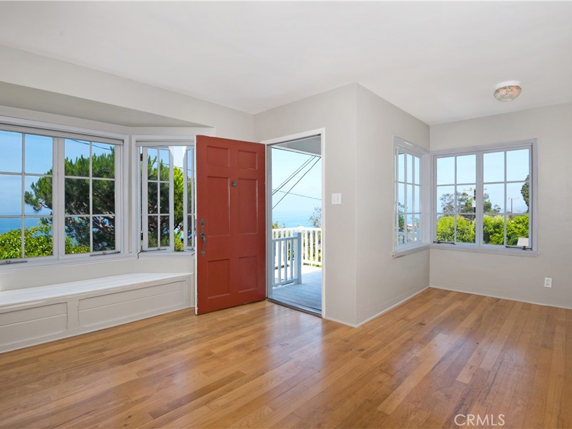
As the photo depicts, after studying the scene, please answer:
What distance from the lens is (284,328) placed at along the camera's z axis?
3281 millimetres

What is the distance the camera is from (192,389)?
2.18 meters

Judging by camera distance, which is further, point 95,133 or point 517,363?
point 95,133

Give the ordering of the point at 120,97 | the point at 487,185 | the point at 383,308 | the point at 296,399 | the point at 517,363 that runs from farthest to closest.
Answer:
1. the point at 487,185
2. the point at 383,308
3. the point at 120,97
4. the point at 517,363
5. the point at 296,399

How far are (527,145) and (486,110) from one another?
0.71 meters

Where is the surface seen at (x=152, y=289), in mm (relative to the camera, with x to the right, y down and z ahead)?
(-1544, 863, 3619)

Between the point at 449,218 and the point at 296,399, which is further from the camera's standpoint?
the point at 449,218

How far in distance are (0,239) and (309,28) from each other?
142 inches

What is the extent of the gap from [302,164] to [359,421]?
686 centimetres

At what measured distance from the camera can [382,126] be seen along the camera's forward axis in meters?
3.76

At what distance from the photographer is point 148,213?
406cm

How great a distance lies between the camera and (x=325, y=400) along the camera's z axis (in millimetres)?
2059

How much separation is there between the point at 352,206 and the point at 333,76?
1.34 m

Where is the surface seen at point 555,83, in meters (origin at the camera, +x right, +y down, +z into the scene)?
(2.85, -1.38, 3.31)

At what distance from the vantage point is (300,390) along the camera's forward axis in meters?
2.16

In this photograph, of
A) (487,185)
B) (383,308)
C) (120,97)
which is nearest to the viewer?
(120,97)

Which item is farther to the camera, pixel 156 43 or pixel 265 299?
pixel 265 299

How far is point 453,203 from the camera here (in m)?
4.86

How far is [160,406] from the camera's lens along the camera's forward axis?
1.99m

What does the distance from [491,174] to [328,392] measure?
4005 millimetres

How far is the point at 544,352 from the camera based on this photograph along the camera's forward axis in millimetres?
2735

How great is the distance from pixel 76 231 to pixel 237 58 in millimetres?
2721

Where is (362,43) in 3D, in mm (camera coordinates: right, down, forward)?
(620, -1388, 2542)
